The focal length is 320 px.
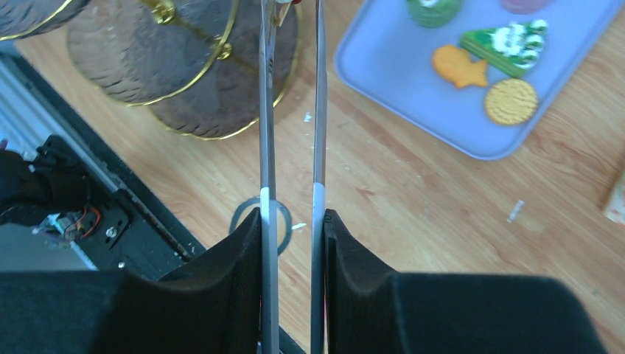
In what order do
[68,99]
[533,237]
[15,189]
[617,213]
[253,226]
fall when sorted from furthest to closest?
[68,99]
[15,189]
[533,237]
[617,213]
[253,226]

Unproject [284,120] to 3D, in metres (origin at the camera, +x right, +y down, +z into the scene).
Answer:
(-0.032, -0.069, 0.401)

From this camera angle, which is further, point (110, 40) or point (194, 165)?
point (194, 165)

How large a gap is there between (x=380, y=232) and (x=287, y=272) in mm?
128

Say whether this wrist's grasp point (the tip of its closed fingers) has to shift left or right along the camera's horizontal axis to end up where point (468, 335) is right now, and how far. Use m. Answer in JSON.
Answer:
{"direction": "right", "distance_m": 0.021}

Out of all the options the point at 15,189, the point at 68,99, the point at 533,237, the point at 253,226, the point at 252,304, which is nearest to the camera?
the point at 252,304

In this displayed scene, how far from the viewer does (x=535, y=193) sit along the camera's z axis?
0.33 meters

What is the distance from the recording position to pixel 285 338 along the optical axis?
0.41 m

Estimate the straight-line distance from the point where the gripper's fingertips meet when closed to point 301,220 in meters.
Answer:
0.25

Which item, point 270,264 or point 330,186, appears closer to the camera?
point 270,264

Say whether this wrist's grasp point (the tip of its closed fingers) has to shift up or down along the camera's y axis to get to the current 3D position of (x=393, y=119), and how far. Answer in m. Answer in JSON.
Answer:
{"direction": "up", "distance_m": 0.084}

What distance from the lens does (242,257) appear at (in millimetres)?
87

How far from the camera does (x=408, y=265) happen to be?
1.195 ft

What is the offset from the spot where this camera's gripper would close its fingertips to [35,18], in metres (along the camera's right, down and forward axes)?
(-0.157, -0.113, 0.038)

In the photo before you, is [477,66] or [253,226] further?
[477,66]

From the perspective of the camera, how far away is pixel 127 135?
46.6 cm

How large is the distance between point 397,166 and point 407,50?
0.13m

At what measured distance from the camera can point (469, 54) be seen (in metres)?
0.34

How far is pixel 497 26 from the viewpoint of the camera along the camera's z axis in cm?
33.2

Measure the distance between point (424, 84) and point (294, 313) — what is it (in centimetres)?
31.8

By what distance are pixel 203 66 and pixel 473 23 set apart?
0.935 feet

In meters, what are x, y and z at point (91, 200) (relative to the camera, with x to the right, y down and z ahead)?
(-0.329, 0.038, 0.473)

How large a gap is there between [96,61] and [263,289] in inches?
12.25

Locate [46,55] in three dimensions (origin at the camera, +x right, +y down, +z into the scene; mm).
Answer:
(-423, -192, 505)

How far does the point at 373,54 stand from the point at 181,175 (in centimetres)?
29.9

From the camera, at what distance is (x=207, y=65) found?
27.0 centimetres

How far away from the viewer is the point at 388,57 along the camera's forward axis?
0.36 m
